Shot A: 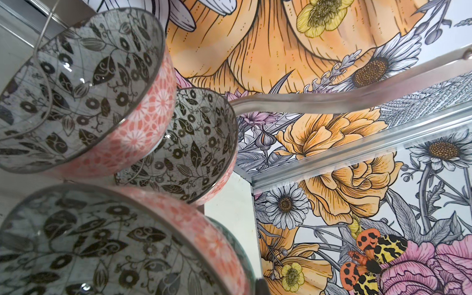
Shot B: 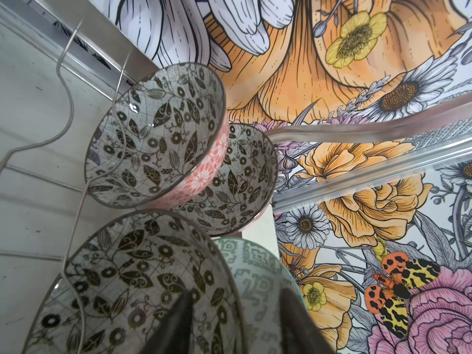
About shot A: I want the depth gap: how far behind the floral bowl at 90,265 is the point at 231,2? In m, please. 0.131 metres
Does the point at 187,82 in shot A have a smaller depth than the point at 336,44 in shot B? no
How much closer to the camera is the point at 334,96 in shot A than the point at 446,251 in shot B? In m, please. 0.194 metres
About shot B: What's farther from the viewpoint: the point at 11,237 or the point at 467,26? the point at 467,26
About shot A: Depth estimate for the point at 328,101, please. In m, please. 0.194 metres
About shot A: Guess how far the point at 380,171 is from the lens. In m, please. 0.471 metres
